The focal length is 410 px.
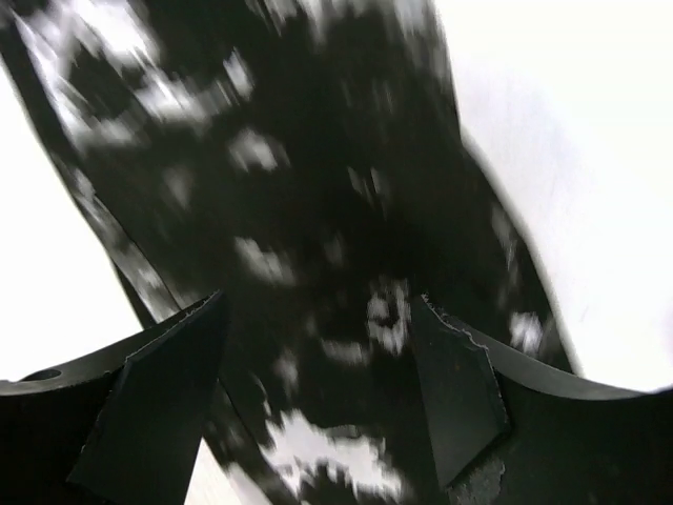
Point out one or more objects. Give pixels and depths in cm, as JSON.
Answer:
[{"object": "cloth", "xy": [317, 209], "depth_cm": 22.3}]

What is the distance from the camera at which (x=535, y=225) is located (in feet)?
0.72

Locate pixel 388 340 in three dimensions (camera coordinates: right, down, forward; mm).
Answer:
(28, 44, 223)

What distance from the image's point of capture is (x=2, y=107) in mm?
261

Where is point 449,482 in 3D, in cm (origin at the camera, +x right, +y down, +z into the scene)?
(2.8, 5.6, 10.3)

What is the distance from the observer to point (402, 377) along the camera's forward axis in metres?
0.22

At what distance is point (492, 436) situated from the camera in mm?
76

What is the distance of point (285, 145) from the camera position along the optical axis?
225mm

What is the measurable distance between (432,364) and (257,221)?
0.14 metres

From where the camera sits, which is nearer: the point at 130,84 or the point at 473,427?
the point at 473,427

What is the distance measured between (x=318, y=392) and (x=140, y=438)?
0.15 meters

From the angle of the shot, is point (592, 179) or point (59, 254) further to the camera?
point (59, 254)

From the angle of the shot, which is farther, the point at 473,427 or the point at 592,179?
the point at 592,179

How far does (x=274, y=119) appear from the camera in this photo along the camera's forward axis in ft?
0.74

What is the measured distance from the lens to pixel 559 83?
0.708 ft

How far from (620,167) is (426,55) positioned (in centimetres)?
11.7

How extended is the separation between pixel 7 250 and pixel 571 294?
342 mm

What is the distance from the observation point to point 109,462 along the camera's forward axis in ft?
0.24
